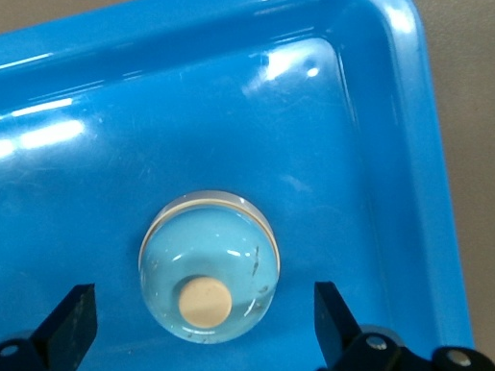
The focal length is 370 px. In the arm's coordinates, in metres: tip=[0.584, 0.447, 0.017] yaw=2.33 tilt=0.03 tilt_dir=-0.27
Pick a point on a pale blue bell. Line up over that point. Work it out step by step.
Pale blue bell: pixel (209, 266)
Going straight down, the gripper lands at: (204, 289)
Gap right in the image ~ 0.003 m
Gap up in the image ~ 0.019 m
Image right, in the arm's axes = (cos(yaw), sin(yaw)) = (cos(2.33), sin(2.33)) = (-0.688, 0.725)
Image up, in the arm's axes = (-sin(yaw), cos(yaw)) = (-0.725, -0.688)
Move = gap right * image right + gap up * image up = 0.003 * (-0.688, 0.725) + 0.019 * (-0.725, -0.688) = (-0.016, -0.011) m
Goal = tip + move = (0.584, 0.447) + (-0.016, -0.011) = (0.568, 0.436) m
Length of the move = sqrt((-0.016)**2 + (-0.011)**2) = 0.019 m
Lined up before the move (within 0.02 m)? 0.019 < 0.02, so yes
